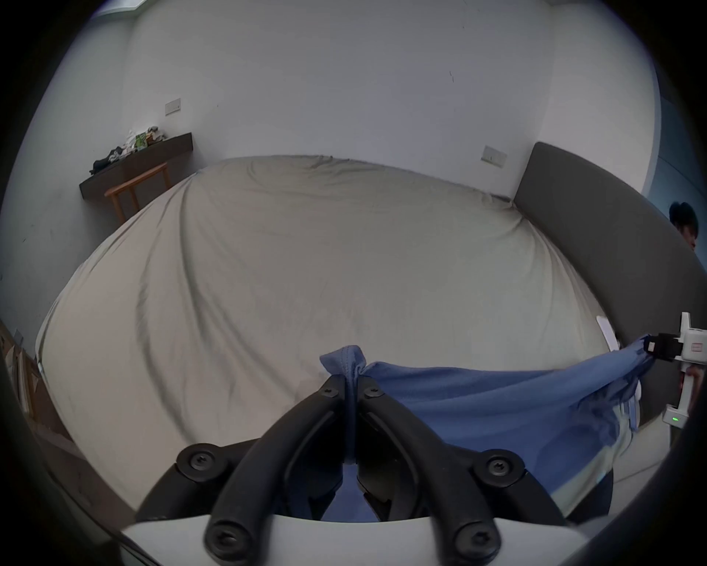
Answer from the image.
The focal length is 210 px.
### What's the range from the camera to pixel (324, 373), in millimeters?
263 mm

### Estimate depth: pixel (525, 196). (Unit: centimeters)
96.2 cm

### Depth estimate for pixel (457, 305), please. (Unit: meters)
0.383 m

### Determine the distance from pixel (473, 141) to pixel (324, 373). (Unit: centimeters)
139.4 cm

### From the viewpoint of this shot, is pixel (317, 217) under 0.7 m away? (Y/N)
Y

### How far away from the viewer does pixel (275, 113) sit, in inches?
35.6 in

